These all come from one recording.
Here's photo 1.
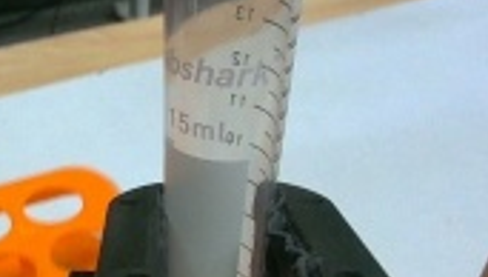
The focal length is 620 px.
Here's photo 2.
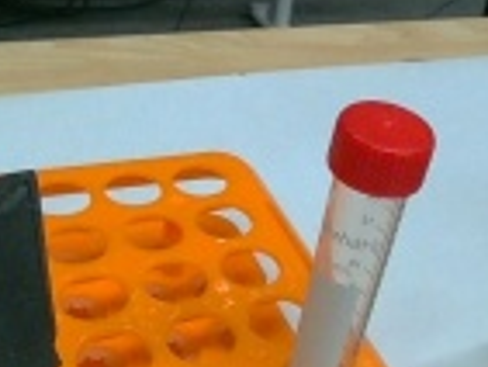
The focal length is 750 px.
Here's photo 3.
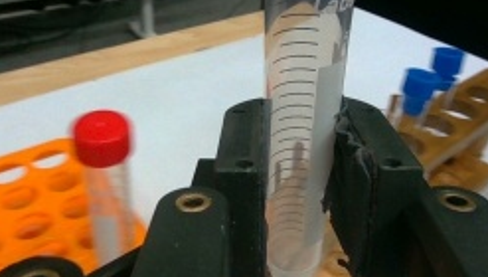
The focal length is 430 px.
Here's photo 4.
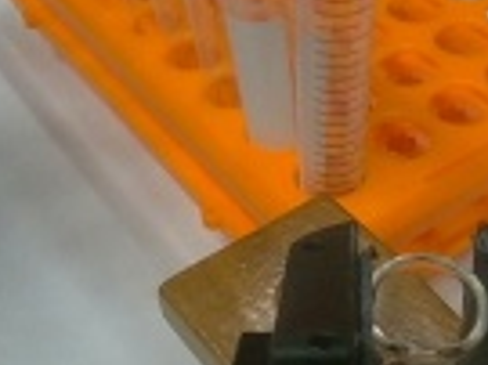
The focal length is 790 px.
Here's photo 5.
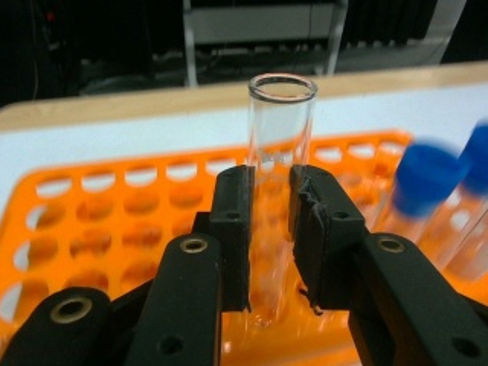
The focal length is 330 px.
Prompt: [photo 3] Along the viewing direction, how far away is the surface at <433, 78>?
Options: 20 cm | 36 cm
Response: 20 cm

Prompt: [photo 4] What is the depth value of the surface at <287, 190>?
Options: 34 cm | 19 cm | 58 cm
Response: 19 cm

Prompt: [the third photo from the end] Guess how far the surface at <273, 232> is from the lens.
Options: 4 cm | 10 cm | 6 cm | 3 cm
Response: 10 cm

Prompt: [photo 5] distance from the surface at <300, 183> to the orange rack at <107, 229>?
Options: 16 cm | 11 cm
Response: 11 cm

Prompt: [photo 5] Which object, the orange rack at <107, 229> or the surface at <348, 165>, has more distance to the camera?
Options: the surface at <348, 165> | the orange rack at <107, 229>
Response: the surface at <348, 165>

